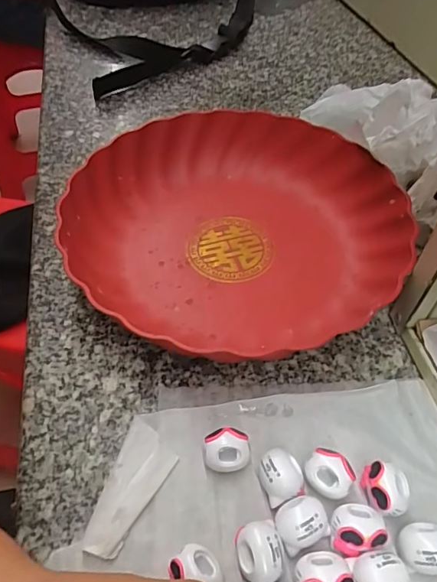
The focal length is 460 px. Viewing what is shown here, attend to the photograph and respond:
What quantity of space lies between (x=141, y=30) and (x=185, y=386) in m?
0.578

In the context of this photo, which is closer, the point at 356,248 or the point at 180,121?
the point at 356,248

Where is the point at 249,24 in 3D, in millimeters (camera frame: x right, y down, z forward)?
(44, -374, 636)

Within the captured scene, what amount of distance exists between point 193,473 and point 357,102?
13.79 inches

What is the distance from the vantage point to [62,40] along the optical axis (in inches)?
24.77

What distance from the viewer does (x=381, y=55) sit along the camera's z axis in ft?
1.923

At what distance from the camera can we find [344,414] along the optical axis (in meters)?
0.268

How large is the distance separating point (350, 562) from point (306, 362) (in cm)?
11.5

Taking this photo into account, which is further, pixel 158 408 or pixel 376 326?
pixel 376 326

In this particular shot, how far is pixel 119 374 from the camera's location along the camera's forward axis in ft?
0.954

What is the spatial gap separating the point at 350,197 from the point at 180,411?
21.9 centimetres

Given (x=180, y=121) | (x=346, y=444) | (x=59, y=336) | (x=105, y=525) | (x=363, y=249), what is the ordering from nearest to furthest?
(x=105, y=525) < (x=346, y=444) < (x=59, y=336) < (x=363, y=249) < (x=180, y=121)

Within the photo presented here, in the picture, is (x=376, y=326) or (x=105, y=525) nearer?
(x=105, y=525)

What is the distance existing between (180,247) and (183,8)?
1.686ft

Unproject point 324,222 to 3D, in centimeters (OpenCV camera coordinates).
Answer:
(8.7, -5.7, 37.5)

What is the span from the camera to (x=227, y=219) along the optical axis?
0.379 meters

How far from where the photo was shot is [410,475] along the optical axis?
0.248 meters

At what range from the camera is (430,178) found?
30.8 cm

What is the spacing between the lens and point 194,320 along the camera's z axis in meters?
0.314

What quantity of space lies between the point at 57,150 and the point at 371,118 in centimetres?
29.6

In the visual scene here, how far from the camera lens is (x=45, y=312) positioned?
0.321 metres

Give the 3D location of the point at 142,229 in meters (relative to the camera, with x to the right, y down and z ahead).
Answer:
(-0.062, -0.050, 0.375)

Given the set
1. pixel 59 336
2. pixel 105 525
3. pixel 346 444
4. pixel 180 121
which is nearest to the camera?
pixel 105 525
